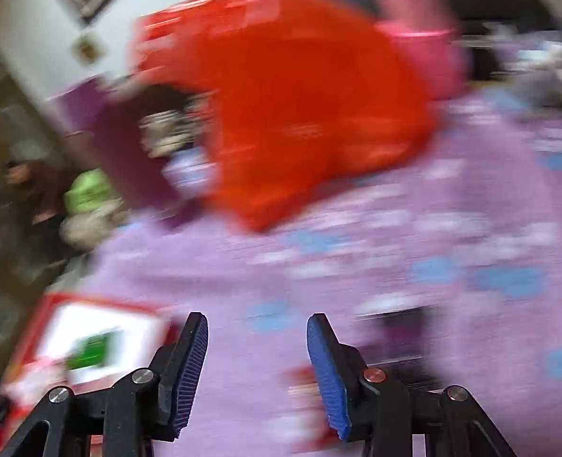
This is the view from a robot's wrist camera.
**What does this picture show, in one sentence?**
It shows a gripper's view of a patterned purple surface with a bright orange-red item and several other blurred objects on it.

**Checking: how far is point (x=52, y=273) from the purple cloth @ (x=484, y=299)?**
330.3 centimeters

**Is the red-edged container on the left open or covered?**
It is open, with its white inside and a green item showing.

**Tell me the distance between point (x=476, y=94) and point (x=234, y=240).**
35.9 centimeters

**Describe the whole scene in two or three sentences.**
A blurry view shows a purple surface with a pattern of pale and blue patches, with a large orange-red bag or sheet-like item resting towards the back. A red-edged tray or box with a white inside and a green item sits on the left, and other blurred objects are scattered around. Black gripper fingers with blue inner faces reach in from the bottom edge.

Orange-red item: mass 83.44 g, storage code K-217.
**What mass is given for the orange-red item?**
83.44 g

